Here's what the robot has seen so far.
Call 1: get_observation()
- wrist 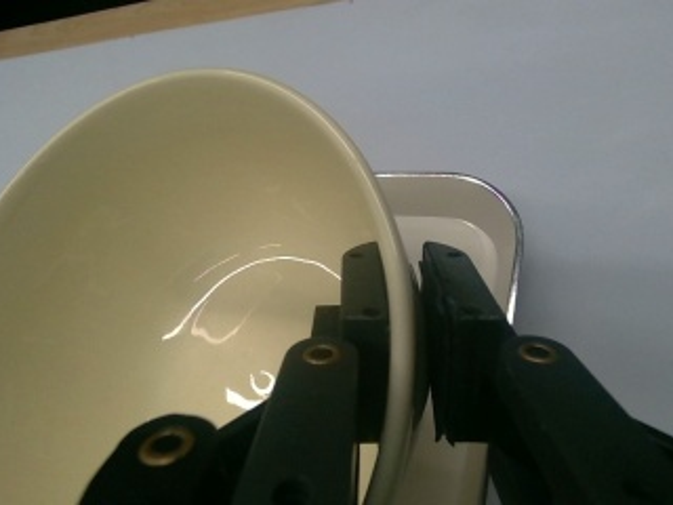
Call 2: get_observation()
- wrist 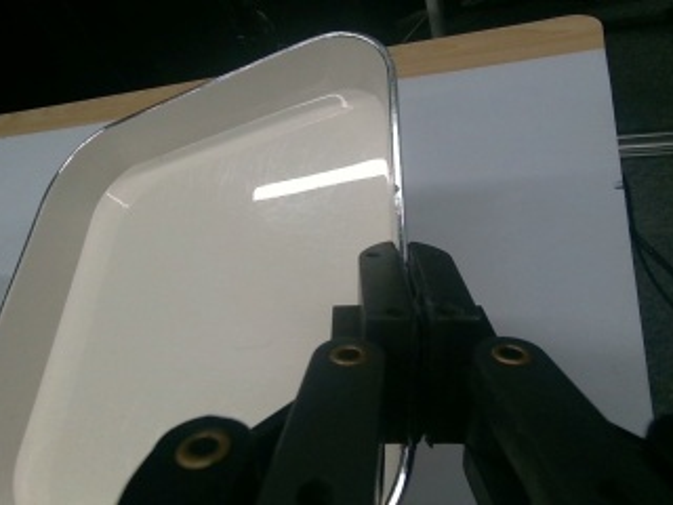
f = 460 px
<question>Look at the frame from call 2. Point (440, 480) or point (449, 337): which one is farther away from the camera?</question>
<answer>point (440, 480)</answer>
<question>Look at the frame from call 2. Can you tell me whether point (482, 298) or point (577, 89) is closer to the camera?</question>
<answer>point (482, 298)</answer>
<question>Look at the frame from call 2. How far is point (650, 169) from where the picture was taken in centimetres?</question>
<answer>104.6</answer>
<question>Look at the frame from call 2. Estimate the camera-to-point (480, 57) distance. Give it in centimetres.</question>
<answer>35.4</answer>
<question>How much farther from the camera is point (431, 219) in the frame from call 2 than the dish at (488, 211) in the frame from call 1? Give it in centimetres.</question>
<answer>6.8</answer>
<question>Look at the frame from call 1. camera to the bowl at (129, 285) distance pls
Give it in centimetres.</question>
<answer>18.2</answer>
